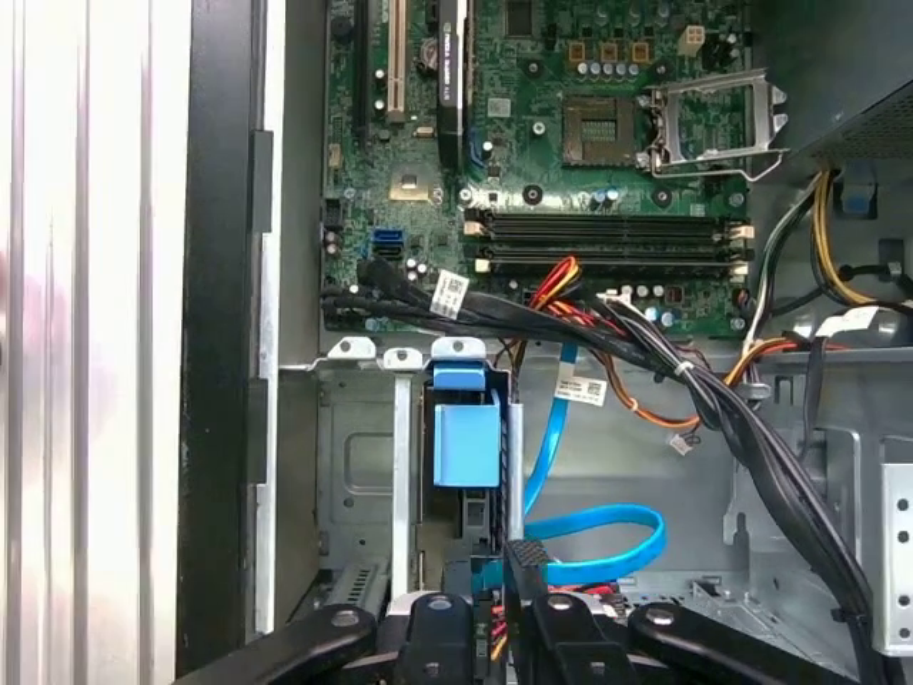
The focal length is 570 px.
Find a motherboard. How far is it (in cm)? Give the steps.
Position in the image: (571, 129)
Edges: (325, 168), (728, 168)
Size in the image = 728 − 325 = 403 px
True size ≈ 22.9 cm
Distance = focal length × true size ÷ size in the image = 570 × 22.9 ÷ 403 = 32.4 cm
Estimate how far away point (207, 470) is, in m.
0.164
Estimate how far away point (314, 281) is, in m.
0.310
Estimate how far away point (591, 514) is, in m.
0.227
